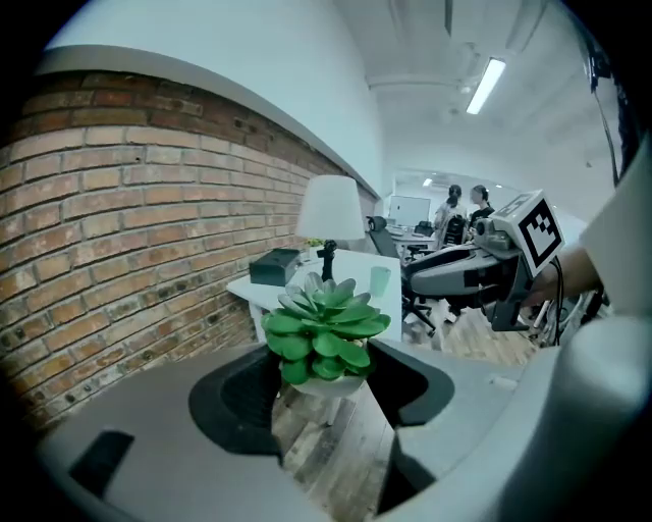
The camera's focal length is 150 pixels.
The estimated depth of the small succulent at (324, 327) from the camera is 0.09 m.
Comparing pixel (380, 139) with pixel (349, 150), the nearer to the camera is pixel (349, 150).
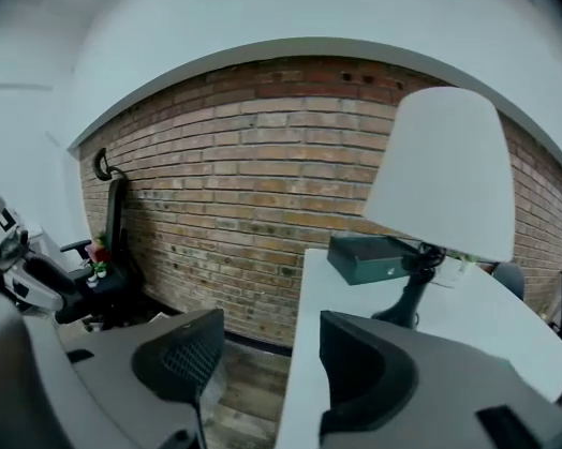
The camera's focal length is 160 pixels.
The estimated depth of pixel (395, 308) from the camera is 0.23 m.
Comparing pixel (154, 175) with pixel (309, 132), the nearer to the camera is pixel (309, 132).
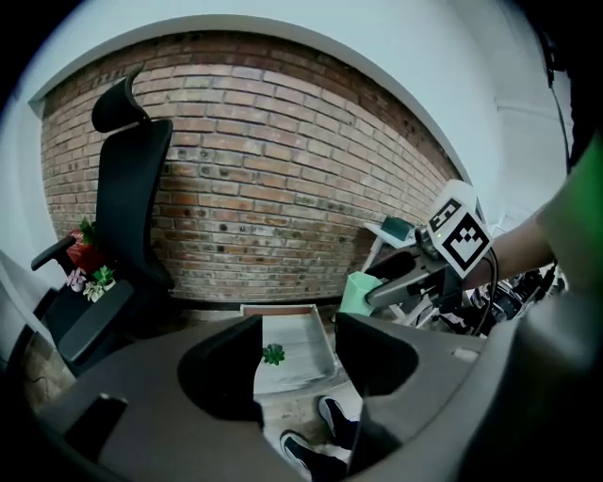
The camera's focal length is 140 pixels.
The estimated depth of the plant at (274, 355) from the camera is 0.38 m.
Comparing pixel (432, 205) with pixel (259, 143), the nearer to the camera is pixel (259, 143).
